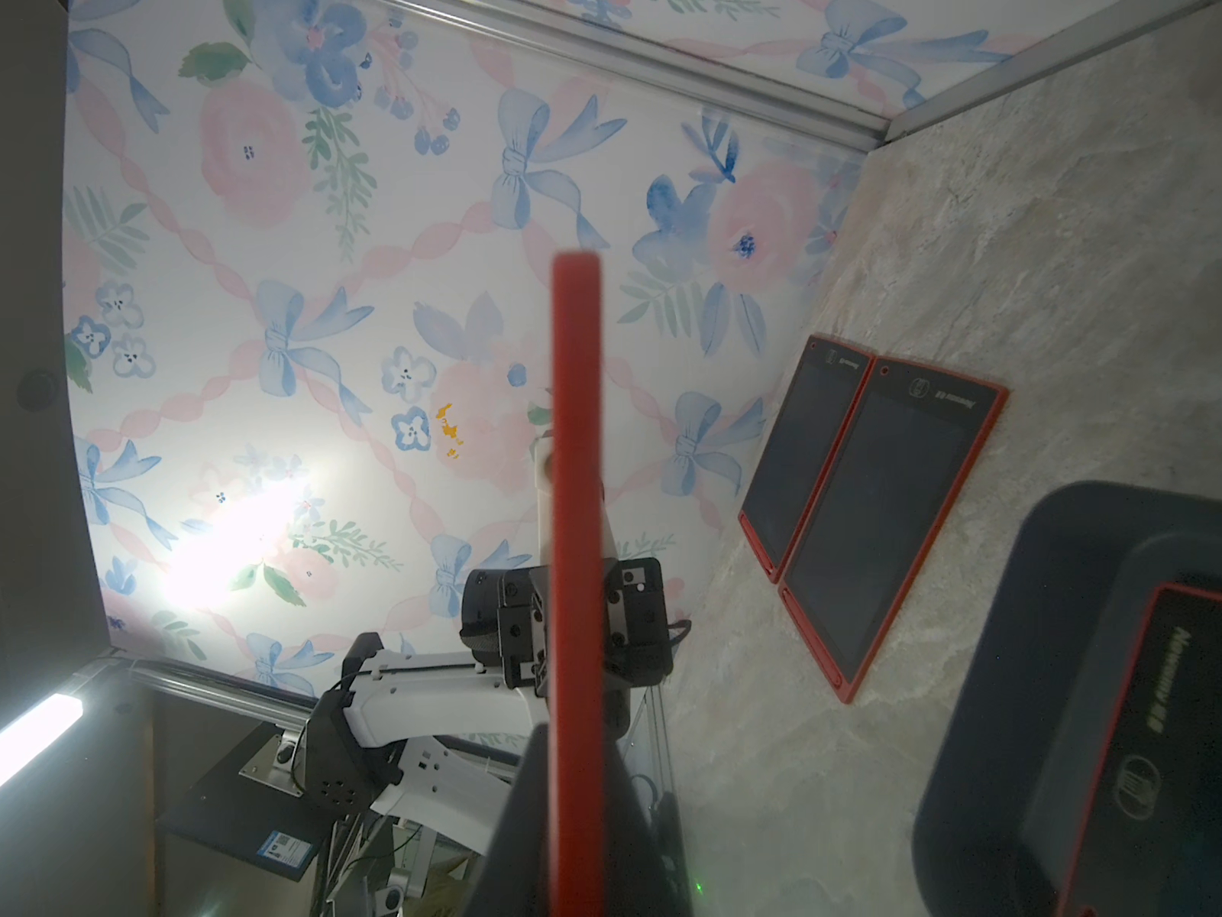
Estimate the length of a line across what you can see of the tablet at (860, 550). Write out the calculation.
True size: about 20.7 cm
Edges: (813, 653), (944, 371)
Size in the image = sqrt((944 - 813)^2 + (653 - 371)^2) = 311 px
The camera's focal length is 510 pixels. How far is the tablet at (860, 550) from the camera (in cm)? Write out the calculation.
Distance = focal length * true size / size in the image = 510 * 20.7 / 311 = 33.9 cm
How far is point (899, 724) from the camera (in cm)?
29.4
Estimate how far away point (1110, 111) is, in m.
0.260
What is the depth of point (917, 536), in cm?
31.5
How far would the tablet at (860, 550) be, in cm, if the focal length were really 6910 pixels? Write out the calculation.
Distance = focal length * true size / size in the image = 6910 * 20.7 / 311 = 459.9 cm
